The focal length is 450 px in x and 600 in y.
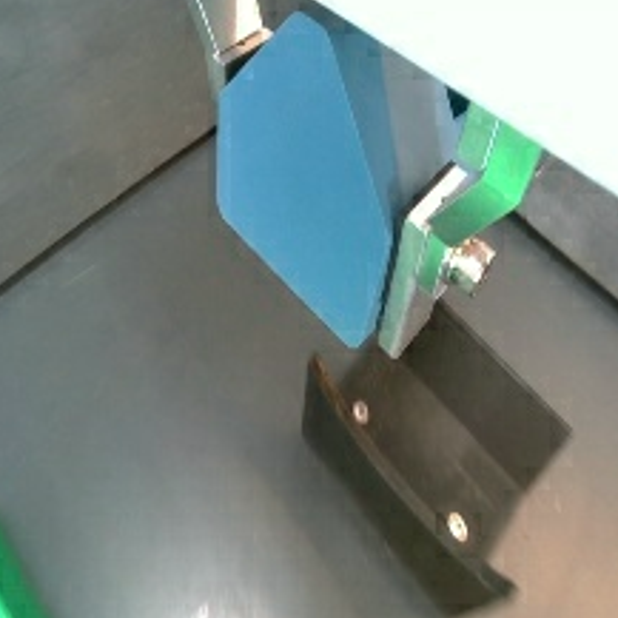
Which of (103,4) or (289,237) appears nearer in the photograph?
(289,237)

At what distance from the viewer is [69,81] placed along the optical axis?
12.92 inches

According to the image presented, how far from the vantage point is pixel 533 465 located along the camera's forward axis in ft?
0.890

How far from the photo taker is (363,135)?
11.5 cm

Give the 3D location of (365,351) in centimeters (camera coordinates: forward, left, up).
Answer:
(31.1, -3.9, -2.2)

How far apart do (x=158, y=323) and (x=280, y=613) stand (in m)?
0.169

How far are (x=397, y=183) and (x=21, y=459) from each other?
27.1 centimetres

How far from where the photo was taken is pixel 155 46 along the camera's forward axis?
1.183 ft

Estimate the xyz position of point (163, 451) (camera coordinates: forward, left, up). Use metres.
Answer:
(0.278, 0.093, -0.068)

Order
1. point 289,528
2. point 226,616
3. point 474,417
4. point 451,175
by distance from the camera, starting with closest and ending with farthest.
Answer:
1. point 451,175
2. point 226,616
3. point 289,528
4. point 474,417

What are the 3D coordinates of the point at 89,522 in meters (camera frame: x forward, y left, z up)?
(0.257, 0.131, -0.096)

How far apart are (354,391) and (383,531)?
0.226ft

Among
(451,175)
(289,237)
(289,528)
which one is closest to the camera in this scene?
(451,175)

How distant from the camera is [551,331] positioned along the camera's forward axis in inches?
13.22

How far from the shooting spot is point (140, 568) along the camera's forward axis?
0.815 feet

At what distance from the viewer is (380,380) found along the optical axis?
301mm

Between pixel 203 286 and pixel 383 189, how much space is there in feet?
0.777

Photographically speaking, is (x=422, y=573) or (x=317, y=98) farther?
(x=422, y=573)

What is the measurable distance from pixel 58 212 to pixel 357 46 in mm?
295

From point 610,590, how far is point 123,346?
1.075 feet

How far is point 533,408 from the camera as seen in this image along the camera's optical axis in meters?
0.270

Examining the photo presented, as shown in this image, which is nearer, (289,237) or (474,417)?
(289,237)

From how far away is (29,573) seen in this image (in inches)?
9.55
